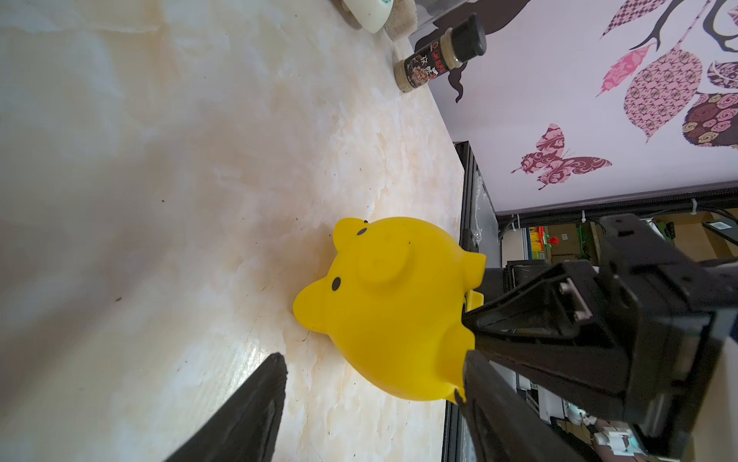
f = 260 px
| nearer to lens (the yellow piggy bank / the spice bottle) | the yellow piggy bank |
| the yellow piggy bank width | 9.2 centimeters |
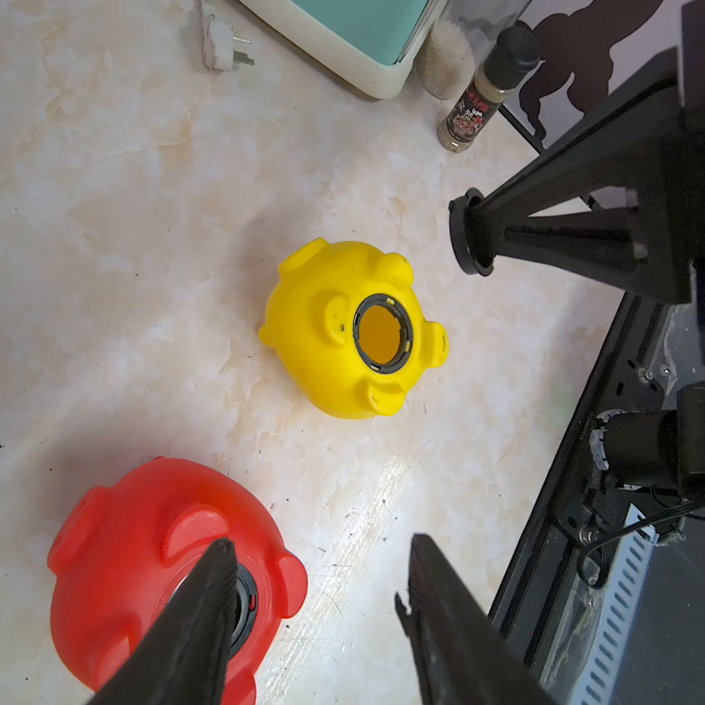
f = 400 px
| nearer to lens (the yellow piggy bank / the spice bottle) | the yellow piggy bank |
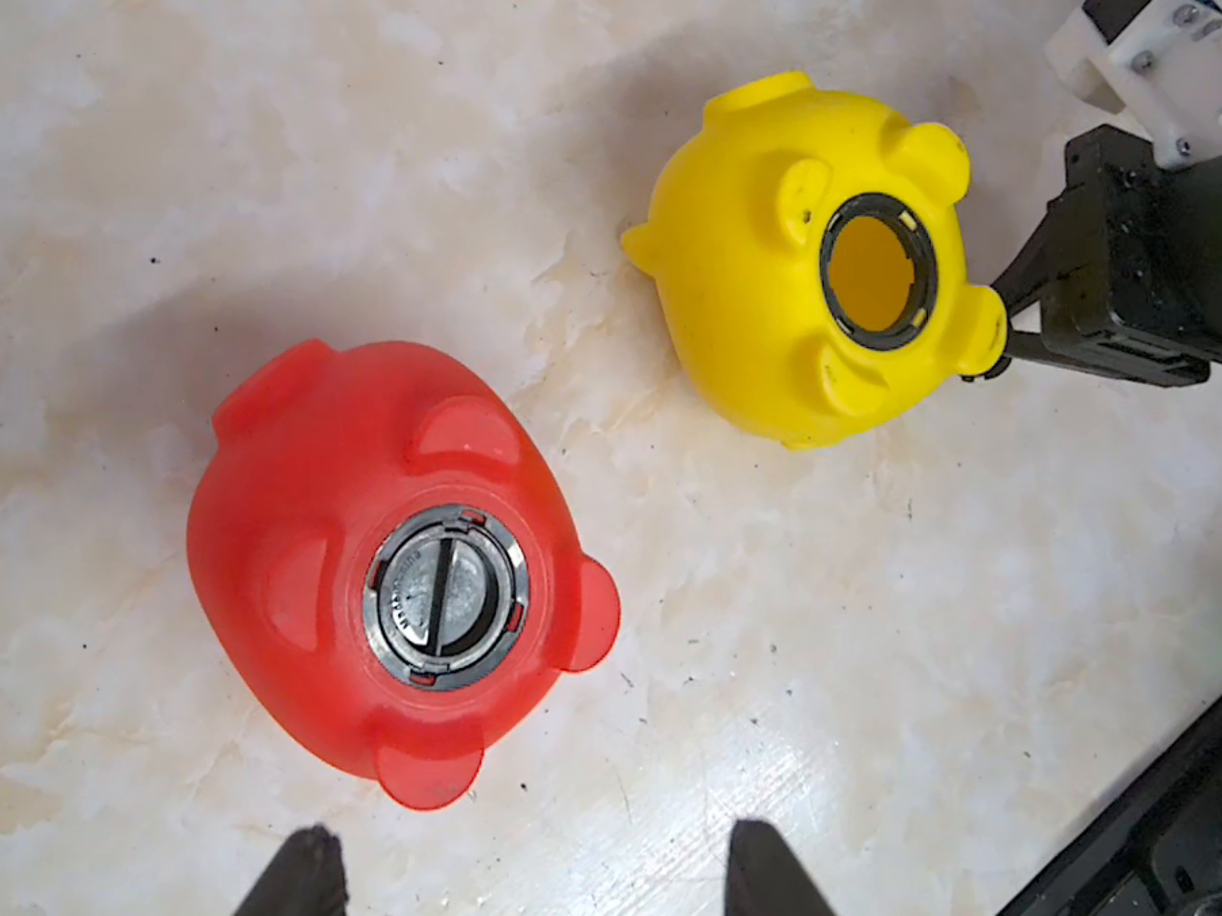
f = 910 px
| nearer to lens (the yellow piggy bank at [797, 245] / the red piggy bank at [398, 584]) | the red piggy bank |
